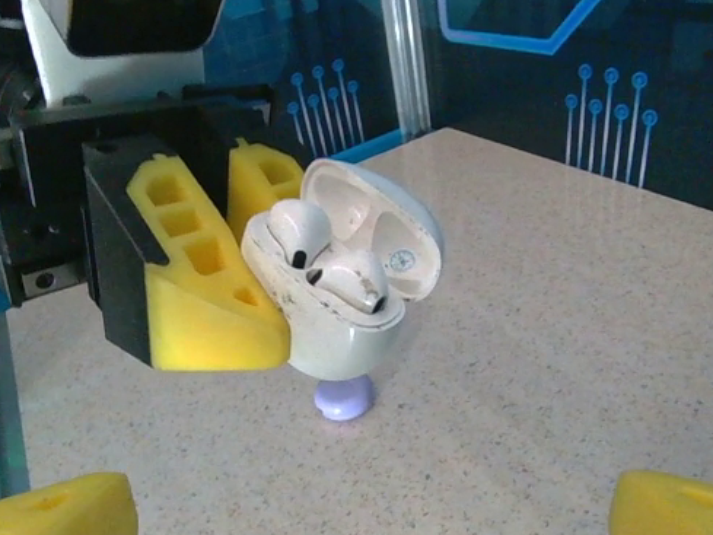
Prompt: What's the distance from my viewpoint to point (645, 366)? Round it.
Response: 0.45 meters.

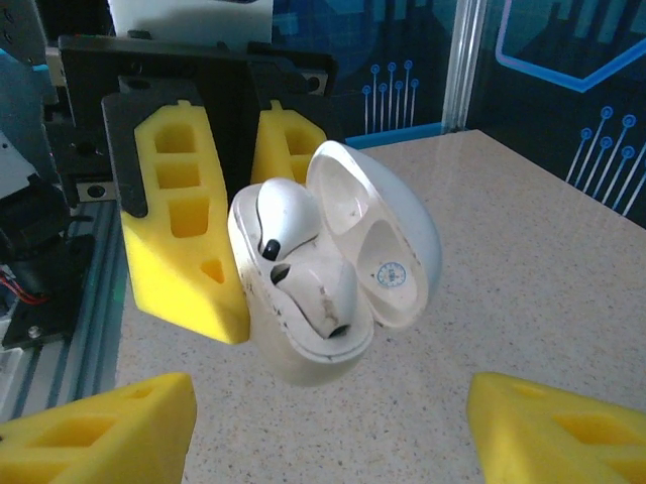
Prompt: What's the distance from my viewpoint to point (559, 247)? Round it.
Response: 0.53 meters.

